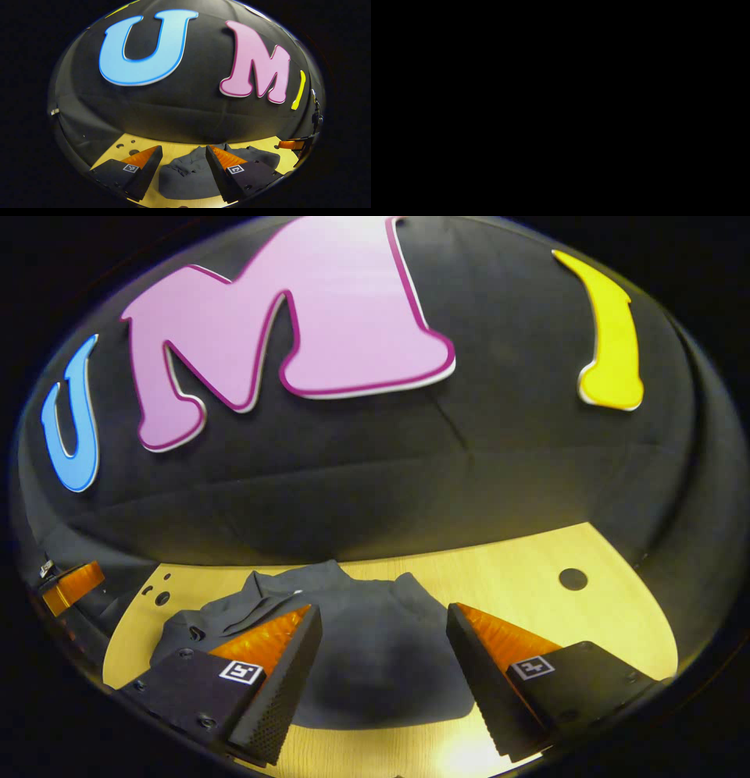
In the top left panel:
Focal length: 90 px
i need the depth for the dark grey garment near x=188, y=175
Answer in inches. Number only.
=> 9.8
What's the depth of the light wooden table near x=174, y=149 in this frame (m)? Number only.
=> 0.405
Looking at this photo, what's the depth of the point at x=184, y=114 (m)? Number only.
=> 0.297
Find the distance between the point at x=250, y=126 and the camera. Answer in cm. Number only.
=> 33.3
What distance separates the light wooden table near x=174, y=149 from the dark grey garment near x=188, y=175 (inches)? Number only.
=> 7.0
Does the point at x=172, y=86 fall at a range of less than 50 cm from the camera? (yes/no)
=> yes
